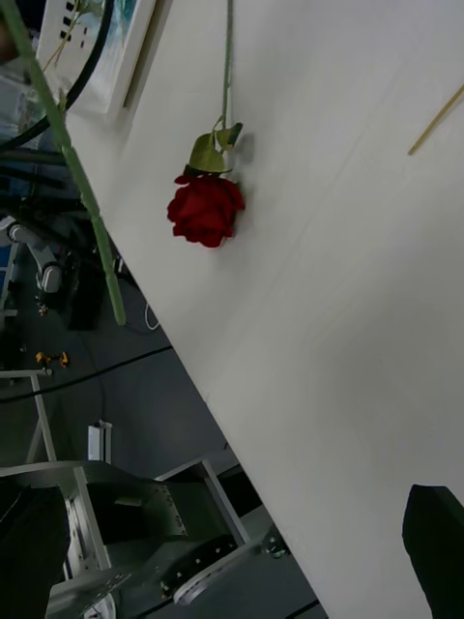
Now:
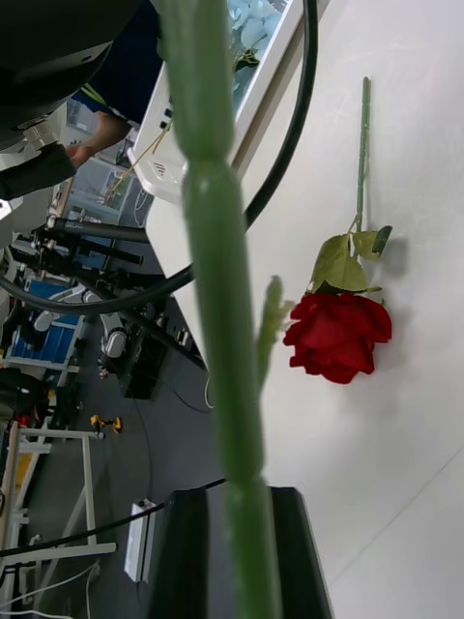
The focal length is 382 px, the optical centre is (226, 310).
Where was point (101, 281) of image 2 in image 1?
[24, 208]
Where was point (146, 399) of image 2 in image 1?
[90, 330]
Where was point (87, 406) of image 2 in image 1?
[31, 347]
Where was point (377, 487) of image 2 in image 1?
[237, 313]
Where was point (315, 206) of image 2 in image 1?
[197, 112]
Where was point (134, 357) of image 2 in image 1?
[73, 290]
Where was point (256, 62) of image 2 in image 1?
out of view
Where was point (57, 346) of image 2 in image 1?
out of view
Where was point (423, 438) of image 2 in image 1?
[262, 272]
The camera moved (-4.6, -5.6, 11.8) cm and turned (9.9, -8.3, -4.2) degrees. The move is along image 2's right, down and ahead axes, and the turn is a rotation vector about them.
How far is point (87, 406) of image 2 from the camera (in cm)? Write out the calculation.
In image 1: (31, 347)
Lens distortion: small
Without the rotation = (31, 347) rotated by (-9.9, 8.3, 4.2) degrees = (88, 399)
Parallax in y = 399 - 406 = -7 px, too small to triangulate
Depth by eye ~ 396.7 cm
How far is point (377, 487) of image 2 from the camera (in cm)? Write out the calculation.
In image 1: (237, 313)
Lens distortion: small
Without the rotation = (237, 313) rotated by (-9.9, 8.3, 4.2) degrees = (291, 383)
Parallax in y = 383 - 487 = -104 px
Pixels from centre = 383 - 310 = 73 px
Depth = (focal length * move down - pixels from centre * move ahead) / parallax = (382 * (-5.6) - 73 * 11.8) / (-104) = (-2139.2 - 861.4) / (-104) = -3000.6 / (-104) = 28.9 cm
